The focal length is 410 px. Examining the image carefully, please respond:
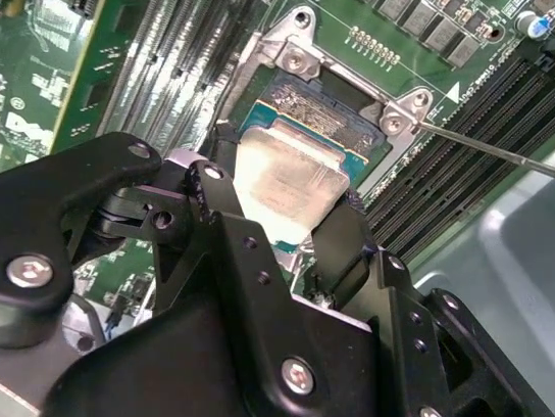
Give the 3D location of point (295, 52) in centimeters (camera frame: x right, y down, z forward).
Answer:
(0.6, -5.6, 14.4)

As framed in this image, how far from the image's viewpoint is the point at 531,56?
0.467ft

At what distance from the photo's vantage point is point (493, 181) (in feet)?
0.598

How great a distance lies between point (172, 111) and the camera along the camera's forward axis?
161mm

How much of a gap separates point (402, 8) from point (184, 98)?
85mm

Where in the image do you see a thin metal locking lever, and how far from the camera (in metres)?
(503,154), 0.122 metres

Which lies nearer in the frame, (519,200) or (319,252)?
(319,252)

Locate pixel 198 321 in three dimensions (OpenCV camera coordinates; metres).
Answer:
(-0.014, 0.020, 0.070)

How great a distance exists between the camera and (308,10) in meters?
0.140

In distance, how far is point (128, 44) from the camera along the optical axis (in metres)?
0.141

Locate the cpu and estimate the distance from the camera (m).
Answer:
[289,178], 0.143 m

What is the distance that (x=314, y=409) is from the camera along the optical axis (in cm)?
5.9

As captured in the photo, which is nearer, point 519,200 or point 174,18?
point 174,18

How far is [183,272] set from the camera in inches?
3.78

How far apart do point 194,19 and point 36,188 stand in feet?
0.312

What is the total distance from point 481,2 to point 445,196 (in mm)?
80

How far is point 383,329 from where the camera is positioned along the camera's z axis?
92 mm

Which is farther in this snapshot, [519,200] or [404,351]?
[519,200]

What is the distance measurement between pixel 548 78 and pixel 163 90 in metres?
0.144
